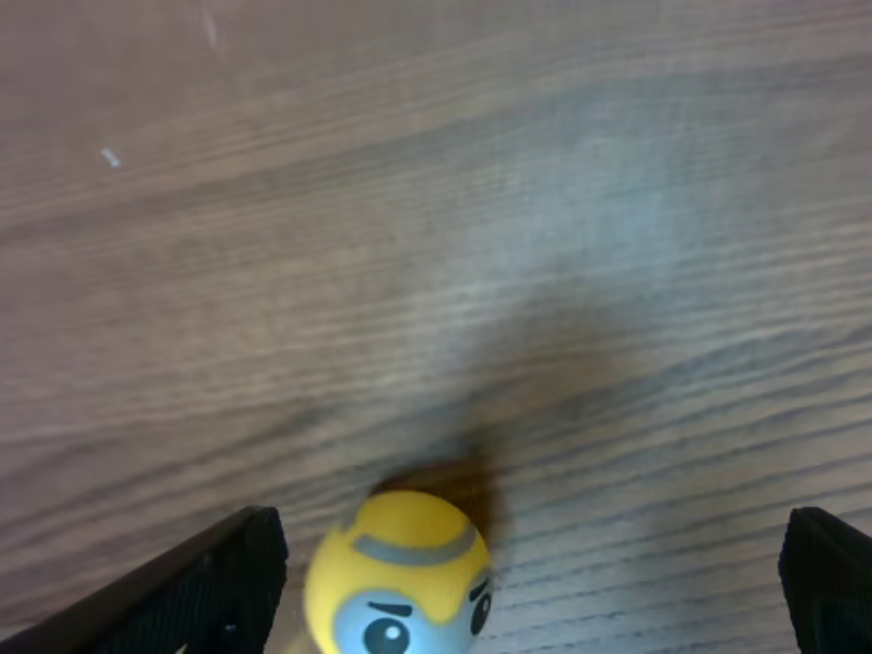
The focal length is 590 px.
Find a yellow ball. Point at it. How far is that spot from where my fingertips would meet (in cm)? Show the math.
Where the fingertips would meet: at (522, 540), depth: about 9.5 cm
Yellow ball: at (396, 596), depth: about 16.3 cm
Forward = object depth - fingertip depth = 16.3 - 9.5 = 6.8 cm
Right of the fingertips: about -3.5 cm
Down from the fingertips: about 4.1 cm
Distance = sqrt(forward^2 + right^2 + down^2) = sqrt(6.8^2 + (-3.5)^2 + 4.1^2) = 8.7 cm
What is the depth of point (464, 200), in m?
0.216
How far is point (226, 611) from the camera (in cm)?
8.0
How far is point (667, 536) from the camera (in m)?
0.210
